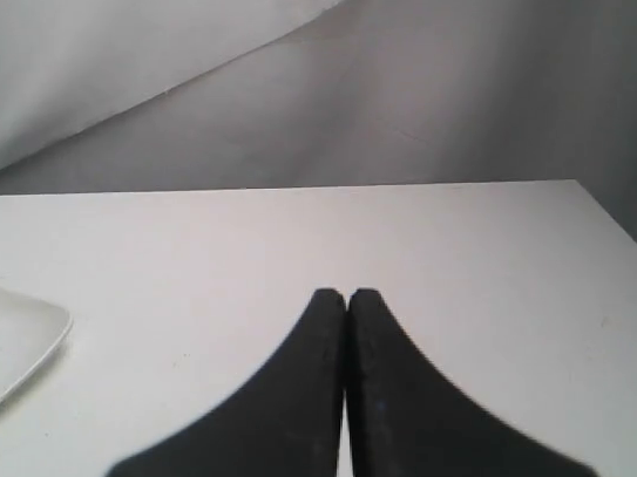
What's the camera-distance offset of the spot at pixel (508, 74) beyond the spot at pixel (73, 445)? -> 48.5 cm
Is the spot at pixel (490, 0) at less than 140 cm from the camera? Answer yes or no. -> Yes
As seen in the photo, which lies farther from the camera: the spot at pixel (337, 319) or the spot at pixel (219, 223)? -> The spot at pixel (219, 223)
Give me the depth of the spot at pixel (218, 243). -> 59.3 cm
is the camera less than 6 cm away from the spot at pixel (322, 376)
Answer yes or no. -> No
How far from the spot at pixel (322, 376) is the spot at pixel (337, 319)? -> 2.0 cm
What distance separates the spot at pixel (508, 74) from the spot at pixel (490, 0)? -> 11.3 cm
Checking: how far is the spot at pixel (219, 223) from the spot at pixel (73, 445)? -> 29.8 cm
